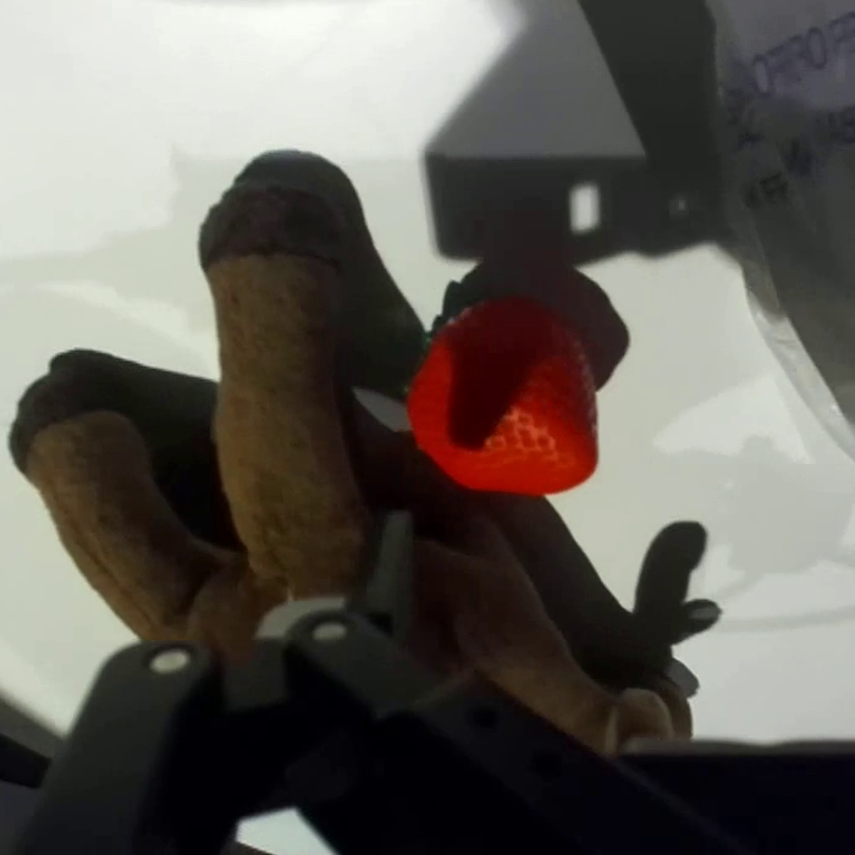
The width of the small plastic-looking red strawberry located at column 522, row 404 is 42mm.
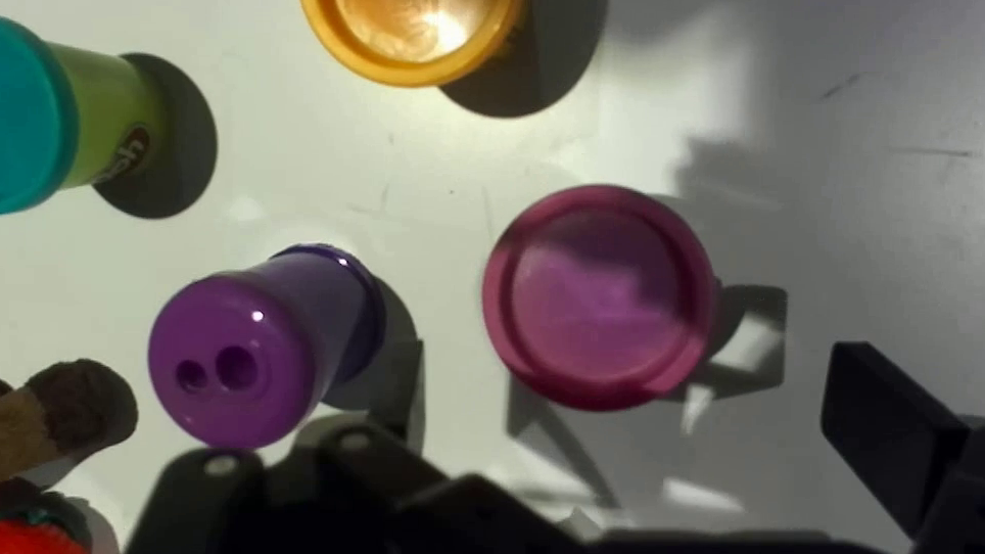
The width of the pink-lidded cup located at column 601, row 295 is 51mm.
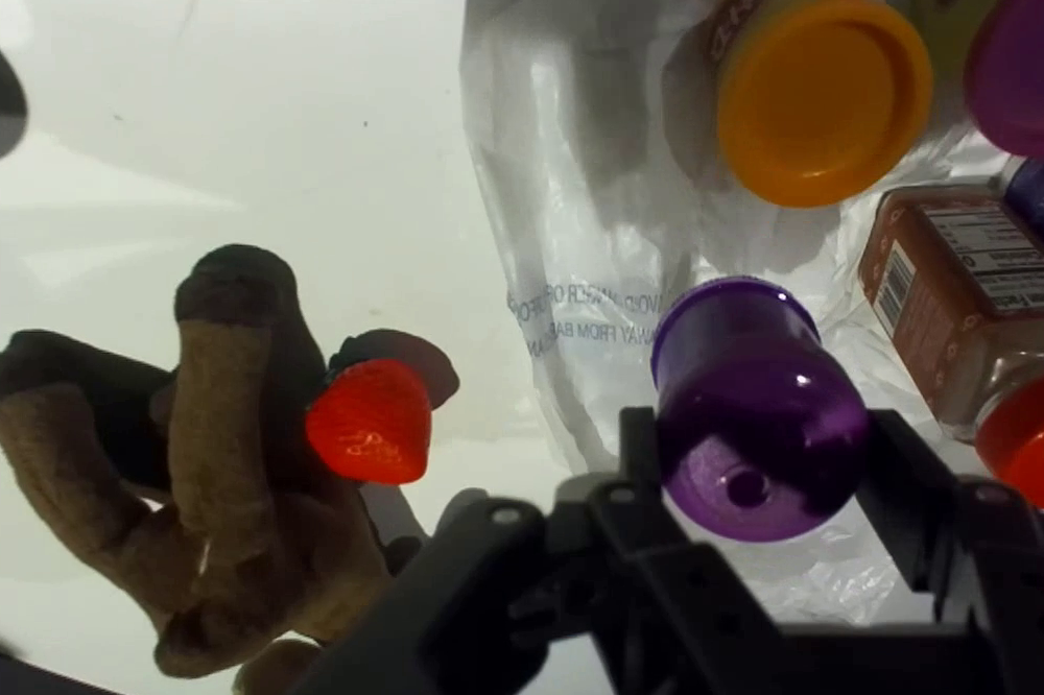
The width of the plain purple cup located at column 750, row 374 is 42mm.
